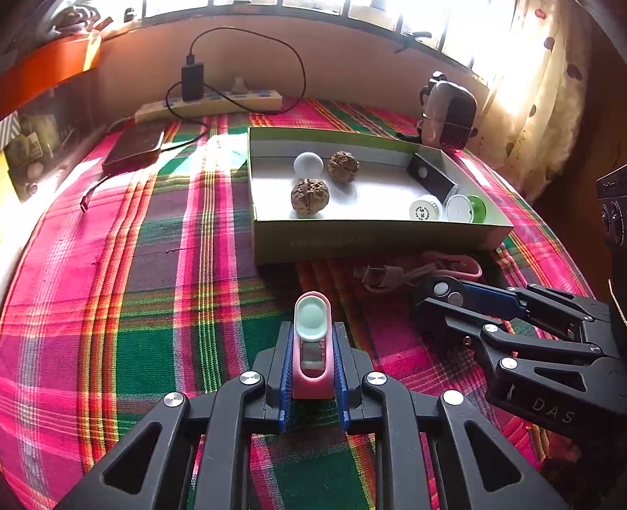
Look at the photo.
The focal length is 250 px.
i need the depth for the spot at (256, 398) Approx. 0.07 m
is the camera less than 0.1 m away from the spot at (209, 427)
Return a boolean. True
I want to know how far the spot at (256, 398) is from the spot at (286, 251). Approx. 0.09 m
depth from camera for the spot at (293, 236) Approx. 0.14 m
Depth order question: does the spot at (276, 389) come after the spot at (286, 251) going away from the camera? Return a boolean. False
depth of the spot at (238, 119) Approx. 0.33 m
please estimate depth for the spot at (497, 121) Approx. 0.56 m
